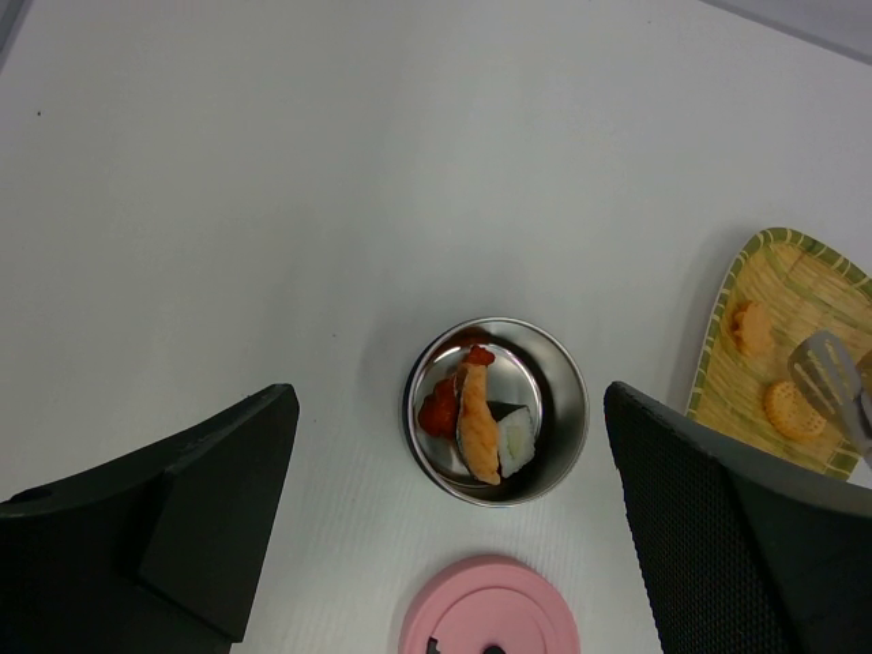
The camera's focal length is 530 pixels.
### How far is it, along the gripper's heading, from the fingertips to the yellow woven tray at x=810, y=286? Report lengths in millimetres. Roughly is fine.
238

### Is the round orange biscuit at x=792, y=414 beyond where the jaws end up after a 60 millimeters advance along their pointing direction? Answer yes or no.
Yes

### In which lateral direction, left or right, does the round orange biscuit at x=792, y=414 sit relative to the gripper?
right

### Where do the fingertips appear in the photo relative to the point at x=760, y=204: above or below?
Below

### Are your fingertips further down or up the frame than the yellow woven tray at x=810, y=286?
Down

